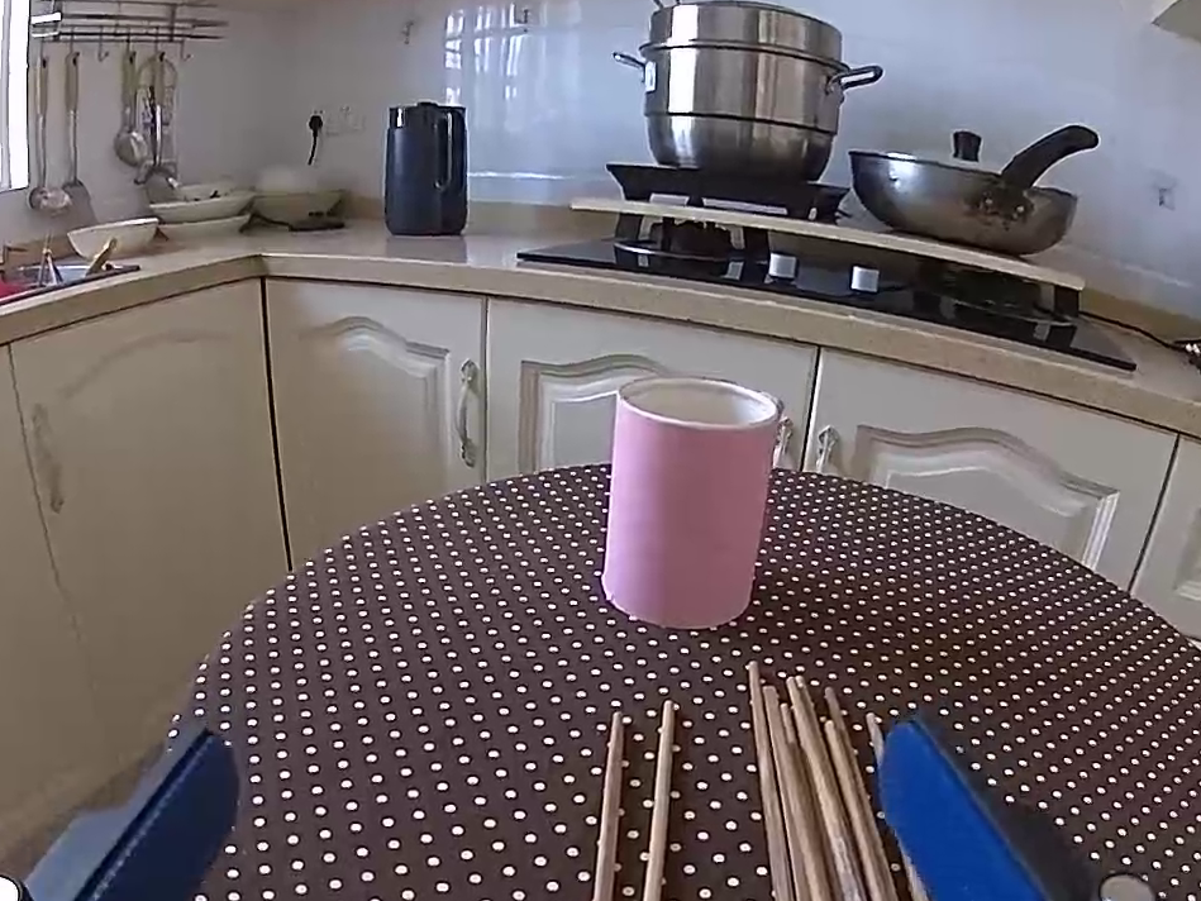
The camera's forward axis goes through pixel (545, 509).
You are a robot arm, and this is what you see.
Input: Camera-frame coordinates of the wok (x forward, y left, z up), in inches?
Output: 30.1, -18.5, 14.0
